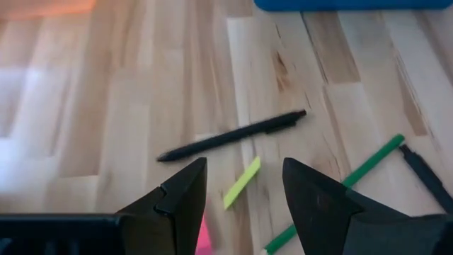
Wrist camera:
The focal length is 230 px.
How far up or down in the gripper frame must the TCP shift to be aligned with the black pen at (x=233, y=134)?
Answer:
2.2 cm down
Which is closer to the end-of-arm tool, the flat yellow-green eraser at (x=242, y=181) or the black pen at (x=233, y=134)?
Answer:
the flat yellow-green eraser
